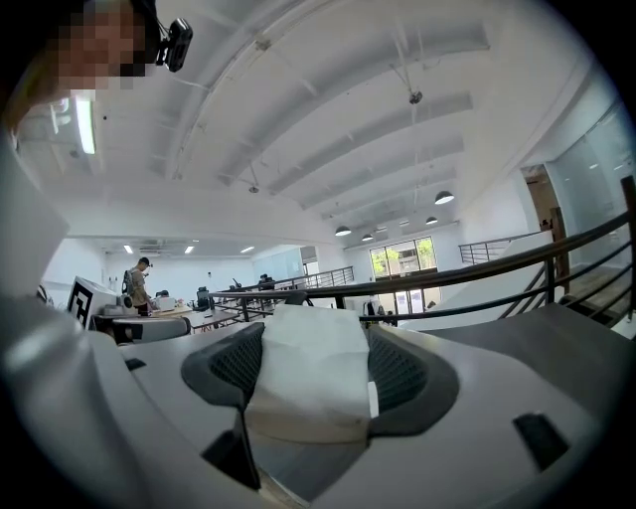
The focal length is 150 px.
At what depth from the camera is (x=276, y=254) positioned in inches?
239.56

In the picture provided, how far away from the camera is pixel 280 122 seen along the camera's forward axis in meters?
2.118

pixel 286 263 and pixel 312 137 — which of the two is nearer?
pixel 312 137

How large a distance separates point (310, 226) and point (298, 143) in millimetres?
3300

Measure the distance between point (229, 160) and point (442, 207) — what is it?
7.371 meters

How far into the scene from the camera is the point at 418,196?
16.599 ft

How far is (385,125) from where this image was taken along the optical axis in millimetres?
2482

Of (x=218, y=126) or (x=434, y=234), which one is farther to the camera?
(x=434, y=234)

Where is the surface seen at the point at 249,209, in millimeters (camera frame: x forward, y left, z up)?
(3887, 1887, 1241)

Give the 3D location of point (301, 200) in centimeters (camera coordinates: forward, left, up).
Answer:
(544.3, 60.8, 201.0)

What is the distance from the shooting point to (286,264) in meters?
5.967

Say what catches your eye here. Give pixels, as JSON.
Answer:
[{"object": "tissue", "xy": [310, 378]}]

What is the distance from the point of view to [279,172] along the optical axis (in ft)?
12.177

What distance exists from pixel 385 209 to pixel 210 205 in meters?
6.330

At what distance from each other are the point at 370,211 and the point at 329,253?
8.451 feet

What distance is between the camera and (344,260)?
284.30 inches

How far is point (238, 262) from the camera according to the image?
6.048 metres
